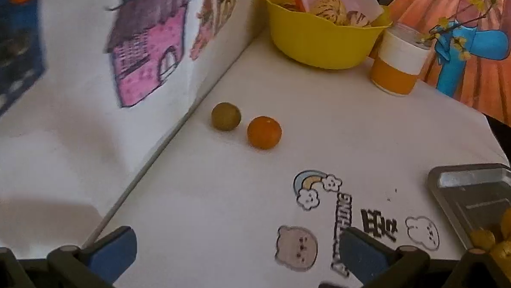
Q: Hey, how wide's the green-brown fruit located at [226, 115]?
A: 1.2 in
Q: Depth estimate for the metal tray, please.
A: 12.3 in
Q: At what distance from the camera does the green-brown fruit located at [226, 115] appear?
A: 12.1 in
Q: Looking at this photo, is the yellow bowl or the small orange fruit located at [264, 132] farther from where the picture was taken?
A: The yellow bowl
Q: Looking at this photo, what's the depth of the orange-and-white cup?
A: 17.0 in
